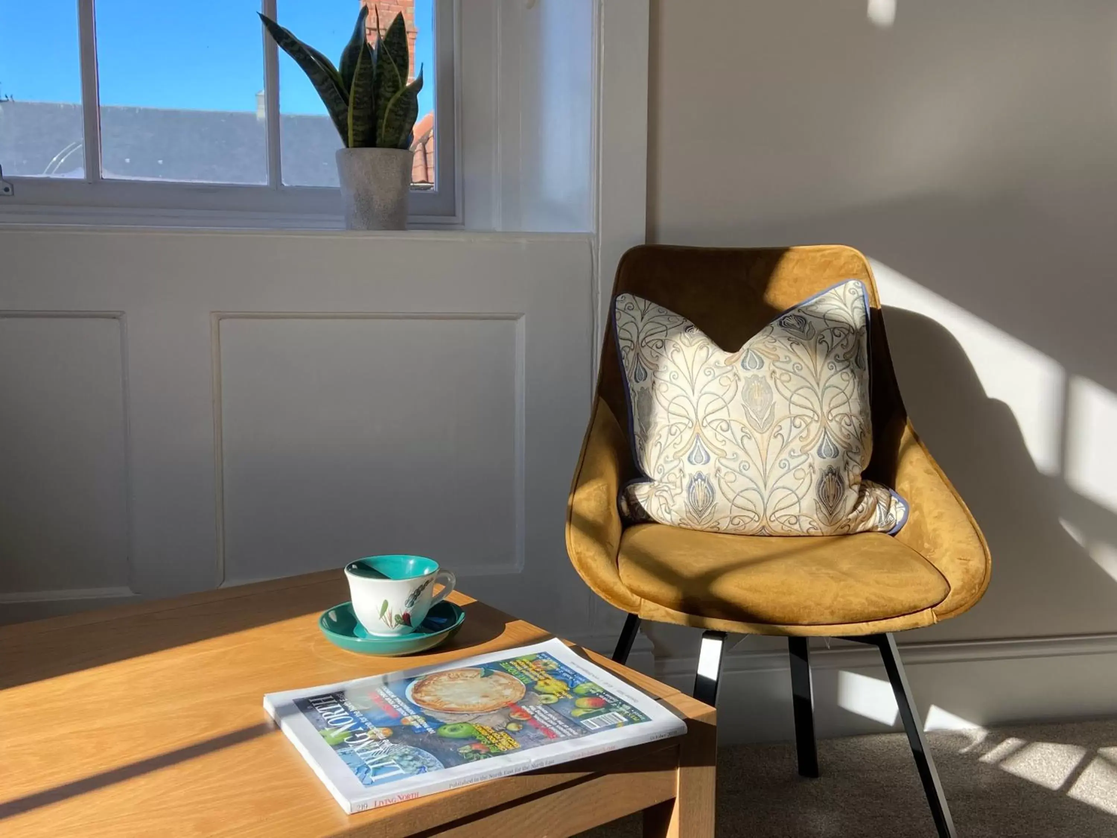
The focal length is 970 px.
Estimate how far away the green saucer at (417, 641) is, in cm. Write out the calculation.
Endpoints: (318, 624), (462, 623)
Actual size ≈ 14.1 cm
Size in pixels = √((462 - 318)² + (624 - 623)²) = 144 px
Depth = focal length · actual size / size in pixels = 970 · 14.1 / 144 = 95.0 cm
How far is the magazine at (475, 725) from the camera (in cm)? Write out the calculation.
Endpoints: (264, 699), (686, 728)
Actual size ≈ 33.1 cm
Size in pixels = √((686 - 264)² + (728 - 699)²) = 423 px
Depth = focal length · actual size / size in pixels = 970 · 33.1 / 423 = 75.9 cm
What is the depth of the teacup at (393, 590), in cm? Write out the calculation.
Endpoints: (347, 582), (456, 582)
Actual size ≈ 10.4 cm
Size in pixels = 456 - 347 = 109 px
Depth = focal length · actual size / size in pixels = 970 · 10.4 / 109 = 92.6 cm
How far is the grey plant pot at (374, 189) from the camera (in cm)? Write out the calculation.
Endpoints: (374, 148), (374, 230)
Actual size ≈ 14.9 cm
Size in pixels = 230 - 148 = 82 px
Depth = focal length · actual size / size in pixels = 970 · 14.9 / 82 = 176.3 cm
